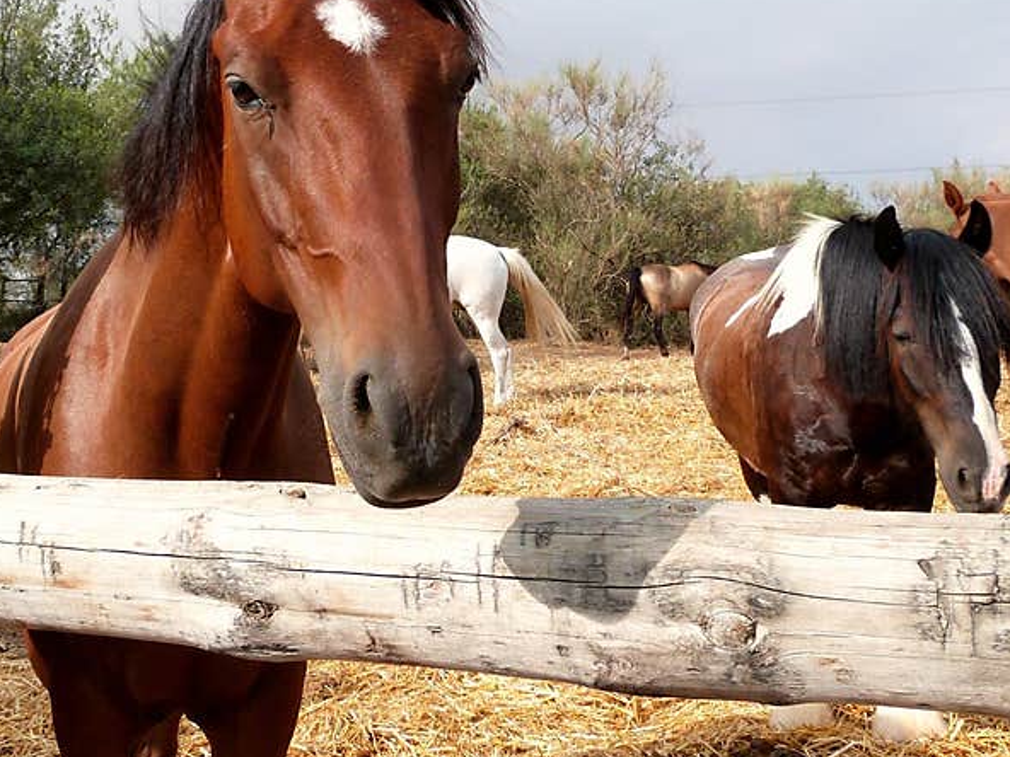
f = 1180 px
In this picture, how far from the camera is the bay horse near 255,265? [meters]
1.321 meters
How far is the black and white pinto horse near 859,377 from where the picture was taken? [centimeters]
279.6 centimeters
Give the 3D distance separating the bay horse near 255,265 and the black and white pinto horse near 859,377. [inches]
75.4 inches
